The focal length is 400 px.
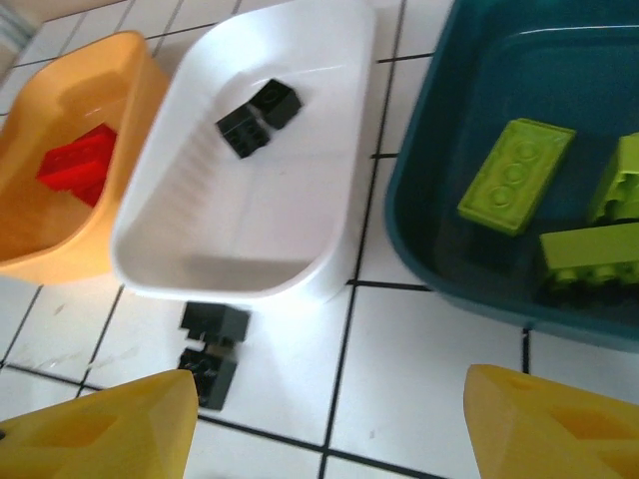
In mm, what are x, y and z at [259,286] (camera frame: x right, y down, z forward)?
(-42, 30, 278)

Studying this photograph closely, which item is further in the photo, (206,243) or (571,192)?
(206,243)

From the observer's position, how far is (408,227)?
21.5 cm

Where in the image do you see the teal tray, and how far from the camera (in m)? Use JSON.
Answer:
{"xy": [428, 190], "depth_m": 0.242}

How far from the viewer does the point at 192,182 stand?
12.72 inches

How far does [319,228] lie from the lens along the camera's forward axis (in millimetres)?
281

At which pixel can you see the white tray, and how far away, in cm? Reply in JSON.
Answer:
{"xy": [260, 220], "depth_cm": 30.3}

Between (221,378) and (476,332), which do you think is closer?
(476,332)

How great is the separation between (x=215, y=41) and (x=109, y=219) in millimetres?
173

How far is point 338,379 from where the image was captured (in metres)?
0.23

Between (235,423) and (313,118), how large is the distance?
237mm

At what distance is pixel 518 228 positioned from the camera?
204mm

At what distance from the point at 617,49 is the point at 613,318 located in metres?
0.18

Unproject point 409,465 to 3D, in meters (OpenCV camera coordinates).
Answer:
(0.047, 0.115, 0.202)

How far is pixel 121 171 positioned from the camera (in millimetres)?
294

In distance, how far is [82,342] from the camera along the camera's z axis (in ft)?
1.03

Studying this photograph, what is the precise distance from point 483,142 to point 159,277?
23.8 centimetres

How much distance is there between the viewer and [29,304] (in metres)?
0.36

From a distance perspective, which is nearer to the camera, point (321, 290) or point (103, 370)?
point (321, 290)
